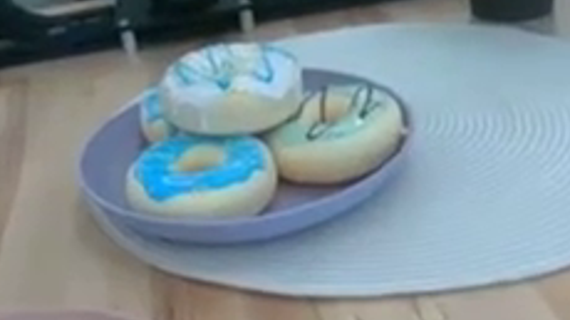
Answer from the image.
As the image shows it, is the white placemat at pixel (x=556, y=135) left or right of the white-iced donut at pixel (x=231, y=85)?

Right.

Is the width of the white-iced donut at pixel (x=231, y=85) smaller than 0.03 m? (Y/N)

N.

In terms of the image's left and right, which way does the lilac dish at pixel (x=303, y=207) go to reach the white placemat at pixel (x=556, y=135)?

Right.

If the white-iced donut at pixel (x=231, y=85) is your reference, is the white placemat at pixel (x=556, y=135) up or down in this image?

Down.

Going by the picture alone, is the lilac dish at pixel (x=303, y=207) up or down from the white-iced donut at pixel (x=231, y=85)? One word.

Down.

